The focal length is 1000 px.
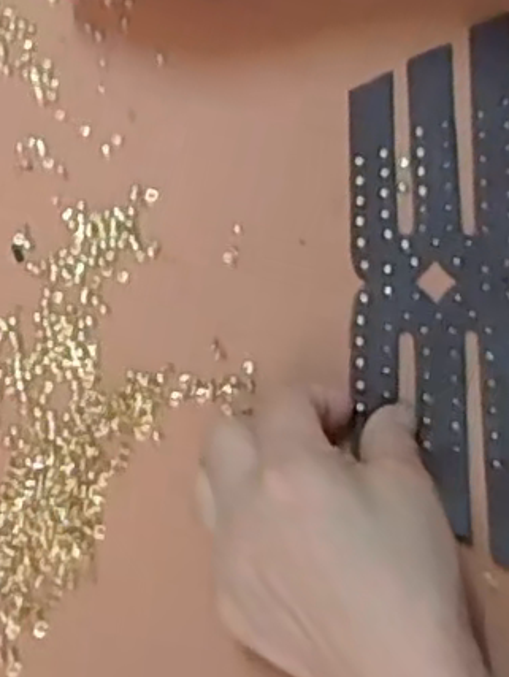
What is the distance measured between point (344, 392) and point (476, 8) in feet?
0.598

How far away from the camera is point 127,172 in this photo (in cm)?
42.0

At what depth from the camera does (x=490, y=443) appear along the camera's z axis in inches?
14.87

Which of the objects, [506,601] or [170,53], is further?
[170,53]

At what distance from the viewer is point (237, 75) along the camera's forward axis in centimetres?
42.7

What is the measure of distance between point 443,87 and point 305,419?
0.163m

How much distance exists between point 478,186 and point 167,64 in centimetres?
14.6

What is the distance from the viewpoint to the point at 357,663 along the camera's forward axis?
314mm

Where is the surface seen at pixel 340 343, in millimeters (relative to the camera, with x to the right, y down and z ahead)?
(34, 2, 397)

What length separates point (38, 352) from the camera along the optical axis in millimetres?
406

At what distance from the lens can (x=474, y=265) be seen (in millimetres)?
397

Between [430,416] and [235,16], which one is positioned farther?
[235,16]

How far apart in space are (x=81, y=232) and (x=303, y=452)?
0.146 metres

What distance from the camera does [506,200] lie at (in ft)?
1.314

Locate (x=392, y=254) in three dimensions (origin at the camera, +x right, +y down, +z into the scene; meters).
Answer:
(0.056, -0.034, 0.402)

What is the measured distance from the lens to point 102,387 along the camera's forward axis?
1.315 feet

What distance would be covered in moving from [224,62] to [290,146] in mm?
51

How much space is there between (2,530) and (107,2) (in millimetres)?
229

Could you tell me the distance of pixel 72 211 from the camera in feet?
1.369

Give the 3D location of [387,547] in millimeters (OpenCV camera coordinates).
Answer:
(41, 64, 315)

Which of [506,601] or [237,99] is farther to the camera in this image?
[237,99]
